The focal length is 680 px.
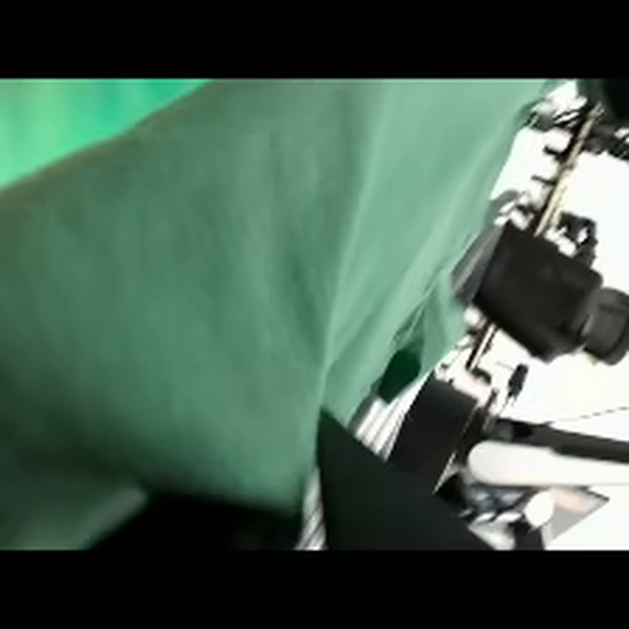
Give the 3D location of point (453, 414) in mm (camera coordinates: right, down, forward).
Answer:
(193, 107, 813)

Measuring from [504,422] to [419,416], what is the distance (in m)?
0.103

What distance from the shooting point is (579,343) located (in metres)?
2.021

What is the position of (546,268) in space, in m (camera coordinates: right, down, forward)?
(0.757, -0.172, 2.019)

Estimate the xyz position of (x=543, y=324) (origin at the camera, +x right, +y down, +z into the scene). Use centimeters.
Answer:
(76.8, -0.3, 207.2)

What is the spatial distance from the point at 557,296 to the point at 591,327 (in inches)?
5.38

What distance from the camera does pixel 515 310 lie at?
2120 millimetres

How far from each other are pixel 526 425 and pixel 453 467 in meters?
0.103

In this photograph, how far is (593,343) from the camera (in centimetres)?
205.4

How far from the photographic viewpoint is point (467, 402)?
0.825 meters

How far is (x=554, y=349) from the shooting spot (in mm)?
2081

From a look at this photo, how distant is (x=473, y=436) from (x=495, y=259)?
1404 mm

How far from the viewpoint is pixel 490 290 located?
2150 mm

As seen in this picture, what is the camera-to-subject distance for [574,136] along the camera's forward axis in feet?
8.563

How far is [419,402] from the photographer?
0.827 metres

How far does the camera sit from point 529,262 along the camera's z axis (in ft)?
6.723
